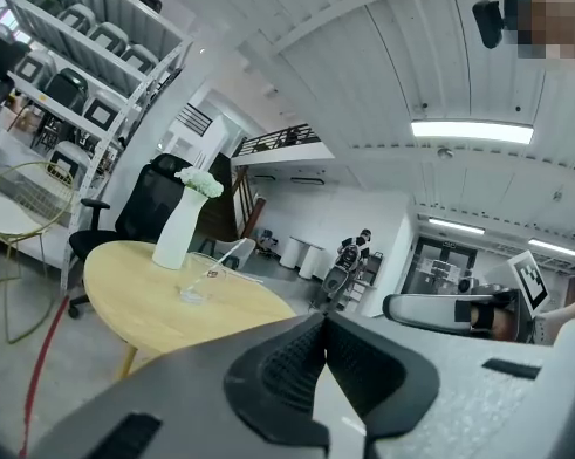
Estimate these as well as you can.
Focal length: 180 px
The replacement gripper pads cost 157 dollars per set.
Query: Using depth, how far is the surface at 191,101 from the spot at 192,290? Reply in plain English.
Result: 7.70 m
Query: Is the surface at 276,257 nearer to the camera than the surface at 179,275, or the other way round? Reply in plain English.
Result: The surface at 179,275 is closer to the camera.
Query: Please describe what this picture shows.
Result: The picture shows a wide-angle view over a dark gripper towards a pale table holding a white vase of flowers, with chairs, shelving and a person in a large white indoor space.
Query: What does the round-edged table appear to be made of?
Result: The table appears to be made of light-coloured wood.
Query: hey which is further back, the surface at 474,297 or the spot at 192,290
Reply in plain English.
Result: That would be the spot at 192,290.
Query: At what distance from the camera does the surface at 191,101 appear? Reply in plain English.
Result: It's about 5.43 m away.
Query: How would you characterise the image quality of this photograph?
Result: Slightly soft, with strong wide-angle distortion.
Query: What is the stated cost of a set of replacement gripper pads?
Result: A set of replacement gripper pads costs 157 dollars.
